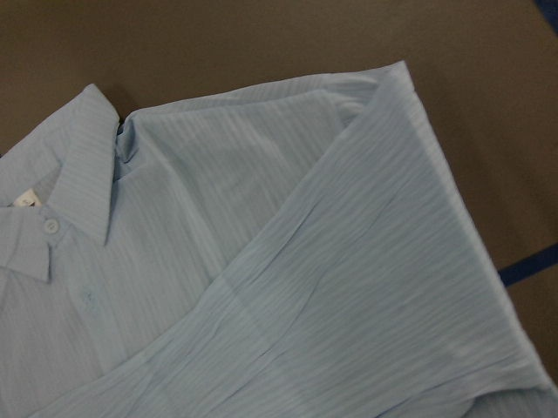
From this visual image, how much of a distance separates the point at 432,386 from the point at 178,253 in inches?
7.45

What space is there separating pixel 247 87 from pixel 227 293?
0.146 metres

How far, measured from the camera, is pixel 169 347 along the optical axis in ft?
0.985

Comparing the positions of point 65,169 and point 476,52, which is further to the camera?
point 65,169

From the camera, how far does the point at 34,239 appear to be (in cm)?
34.1

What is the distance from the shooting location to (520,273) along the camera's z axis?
22.7 centimetres

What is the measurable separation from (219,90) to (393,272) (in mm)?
173

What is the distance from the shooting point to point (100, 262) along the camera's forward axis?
32.2 centimetres

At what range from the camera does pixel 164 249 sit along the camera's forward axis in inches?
11.90

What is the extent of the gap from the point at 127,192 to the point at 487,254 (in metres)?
0.254

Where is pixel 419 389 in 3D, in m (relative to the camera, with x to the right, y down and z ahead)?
(0.083, 0.108, 0.239)

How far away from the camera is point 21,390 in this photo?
1.140 ft

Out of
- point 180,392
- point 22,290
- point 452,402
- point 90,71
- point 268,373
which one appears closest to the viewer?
point 452,402

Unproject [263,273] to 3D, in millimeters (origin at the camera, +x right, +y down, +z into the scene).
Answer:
(-11, 45, 277)

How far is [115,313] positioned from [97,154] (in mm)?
127

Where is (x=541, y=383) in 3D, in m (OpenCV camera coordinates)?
(0.139, 0.094, 0.213)

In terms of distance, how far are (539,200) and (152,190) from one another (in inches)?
10.03

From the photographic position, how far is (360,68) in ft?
0.842

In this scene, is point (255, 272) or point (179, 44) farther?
point (179, 44)

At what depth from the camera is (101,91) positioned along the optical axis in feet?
1.051

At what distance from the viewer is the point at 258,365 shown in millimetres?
277

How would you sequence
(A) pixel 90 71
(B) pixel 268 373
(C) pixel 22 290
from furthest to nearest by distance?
1. (C) pixel 22 290
2. (A) pixel 90 71
3. (B) pixel 268 373

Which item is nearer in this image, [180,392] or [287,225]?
[287,225]
